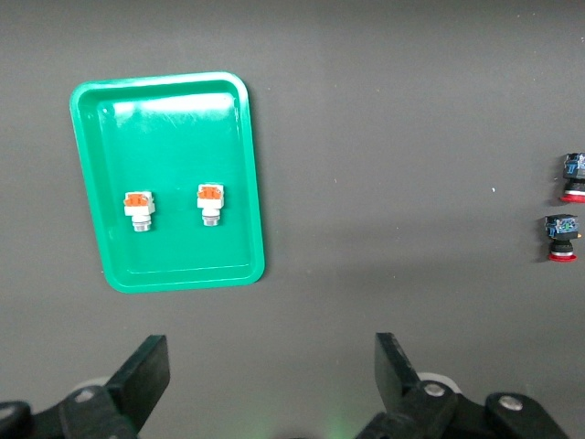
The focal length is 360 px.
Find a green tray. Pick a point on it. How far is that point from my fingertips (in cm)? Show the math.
Where the fingertips would meet: pixel (273, 357), depth: about 16.4 cm
Green tray: pixel (163, 136), depth: about 55.7 cm
Forward = object depth - fingertip depth = 55.7 - 16.4 = 39.3 cm
Right of the fingertips: about -19.8 cm
Down from the fingertips: about -19.9 cm
Total distance = sqrt(forward^2 + right^2 + down^2) = sqrt(39.3^2 + (-19.8)^2 + (-19.9)^2) = 48.3 cm
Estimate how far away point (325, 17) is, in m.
0.520
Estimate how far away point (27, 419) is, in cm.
10.0
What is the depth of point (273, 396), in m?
0.667
